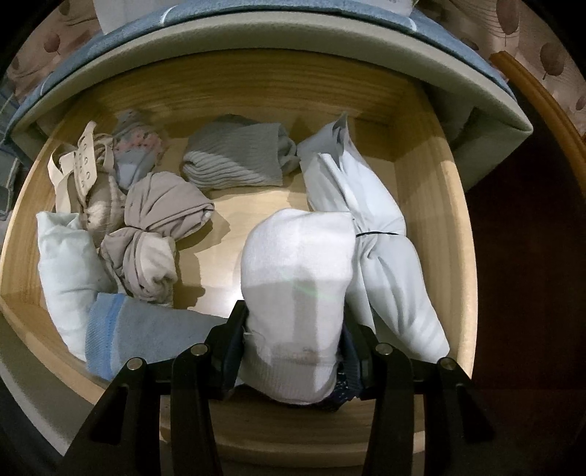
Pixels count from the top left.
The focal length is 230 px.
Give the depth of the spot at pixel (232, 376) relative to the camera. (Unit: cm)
6.9 centimetres

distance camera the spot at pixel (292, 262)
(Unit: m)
0.088 metres

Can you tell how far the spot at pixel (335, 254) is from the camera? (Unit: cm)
9.0 centimetres

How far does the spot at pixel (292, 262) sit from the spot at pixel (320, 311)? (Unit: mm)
22 millimetres

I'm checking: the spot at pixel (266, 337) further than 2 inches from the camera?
yes

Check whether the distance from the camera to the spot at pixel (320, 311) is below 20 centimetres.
yes

